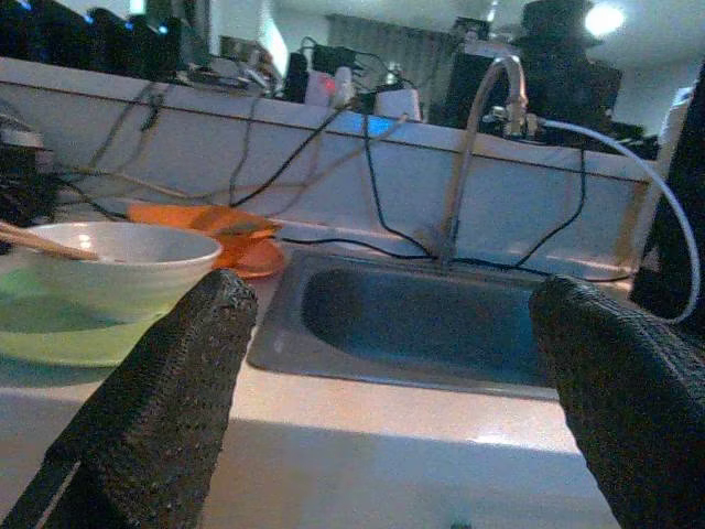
I'd like the distance from the camera to point (544, 33). In millimeters, please. Reply in plain English. 825 mm, roughly.
Does point (258, 248) lie farther from the camera than point (99, 314)? Yes
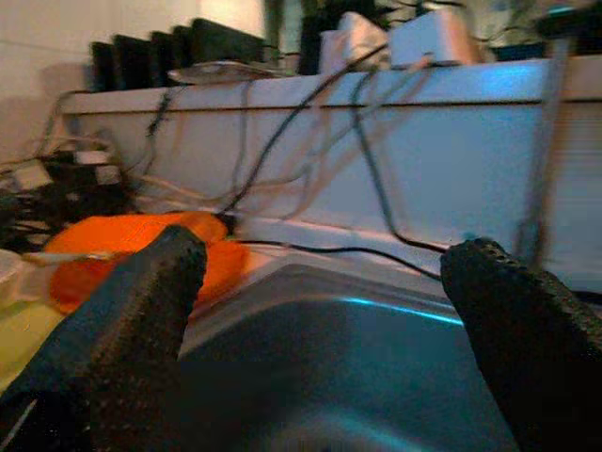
I'd like the distance from the camera to point (495, 225). In millimeters, please. Reply in plain English. 379 mm, roughly.
Does point (398, 210) lie farther from the camera than point (107, 158)? No
